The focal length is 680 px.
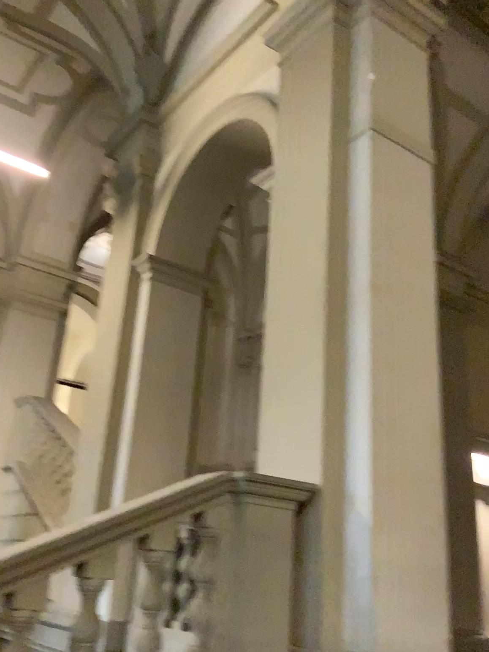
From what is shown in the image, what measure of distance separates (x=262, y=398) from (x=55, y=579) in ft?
5.29

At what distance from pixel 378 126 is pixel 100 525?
2867 mm

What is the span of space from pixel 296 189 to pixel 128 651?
274 cm

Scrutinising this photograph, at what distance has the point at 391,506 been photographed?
339 cm

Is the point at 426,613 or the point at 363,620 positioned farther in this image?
the point at 426,613

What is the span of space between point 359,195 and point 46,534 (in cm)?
247

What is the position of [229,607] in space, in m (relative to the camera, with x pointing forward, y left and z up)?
(3.01, 0.06, -1.26)

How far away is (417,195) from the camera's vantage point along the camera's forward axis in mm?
4149

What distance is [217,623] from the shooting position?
2967mm

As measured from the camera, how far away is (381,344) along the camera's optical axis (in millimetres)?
3666

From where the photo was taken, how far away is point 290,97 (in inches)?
178

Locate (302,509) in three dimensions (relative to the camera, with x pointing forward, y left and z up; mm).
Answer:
(3310, -286, -897)

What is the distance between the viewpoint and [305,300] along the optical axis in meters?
3.81

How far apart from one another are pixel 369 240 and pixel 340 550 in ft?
5.48

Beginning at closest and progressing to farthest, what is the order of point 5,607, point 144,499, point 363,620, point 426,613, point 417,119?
point 5,607
point 144,499
point 363,620
point 426,613
point 417,119

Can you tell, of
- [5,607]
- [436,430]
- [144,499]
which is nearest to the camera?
[5,607]

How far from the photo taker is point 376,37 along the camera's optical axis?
14.3 feet

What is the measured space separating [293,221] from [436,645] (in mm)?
2438

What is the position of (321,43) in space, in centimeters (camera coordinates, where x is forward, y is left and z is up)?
(444, -50, 184)

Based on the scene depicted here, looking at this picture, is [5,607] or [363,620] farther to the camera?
[363,620]

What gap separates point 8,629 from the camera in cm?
251

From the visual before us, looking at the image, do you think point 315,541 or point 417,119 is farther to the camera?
point 417,119

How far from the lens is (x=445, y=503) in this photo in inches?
143
